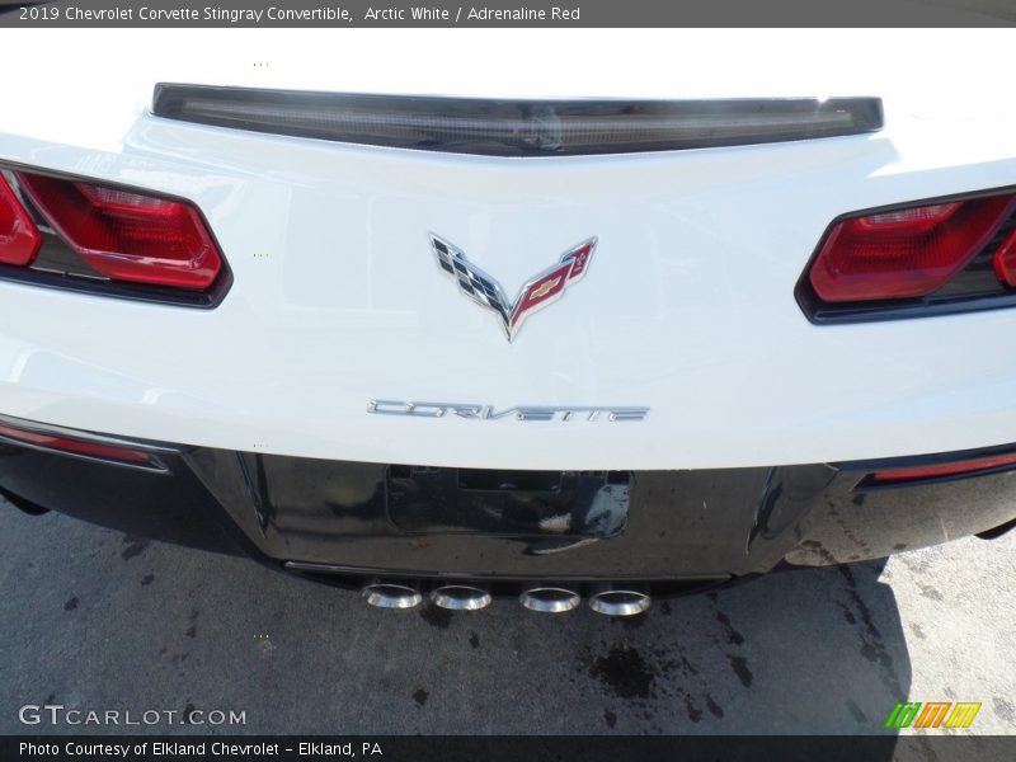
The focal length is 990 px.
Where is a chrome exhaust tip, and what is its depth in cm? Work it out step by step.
Position in the image: (460, 597)
Opposite edges: (431, 596), (489, 598)
Size in pixels = √((489 - 431)² + (598 - 596)²) = 58 px
True size ≈ 9.8 cm
Depth = focal length × true size / size in pixels = 990 × 9.8 / 58 = 167.3 cm
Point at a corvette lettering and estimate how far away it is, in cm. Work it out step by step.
Position in the image: (504, 413)
Opposite edges: (367, 408), (647, 413)
Size in pixels = √((647 - 367)² + (413 - 408)²) = 280 px
True size ≈ 37.0 cm
Depth = focal length × true size / size in pixels = 990 × 37.0 / 280 = 130.8 cm
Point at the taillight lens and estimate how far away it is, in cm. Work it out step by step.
Position in the image: (127, 231)
Opposite edges: (18, 178), (219, 269)
Size in pixels = √((219 - 18)² + (269 - 178)²) = 221 px
True size ≈ 29.3 cm
Depth = focal length × true size / size in pixels = 990 × 29.3 / 221 = 131.3 cm
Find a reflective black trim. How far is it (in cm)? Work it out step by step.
Position in the image: (517, 118)
Opposite edges: (151, 108), (878, 128)
Size in pixels = √((878 - 151)² + (128 - 108)²) = 727 px
True size ≈ 90.5 cm
Depth = focal length × true size / size in pixels = 990 × 90.5 / 727 = 123.2 cm
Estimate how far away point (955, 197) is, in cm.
126.8
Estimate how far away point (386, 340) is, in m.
1.283
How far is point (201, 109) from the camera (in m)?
1.248
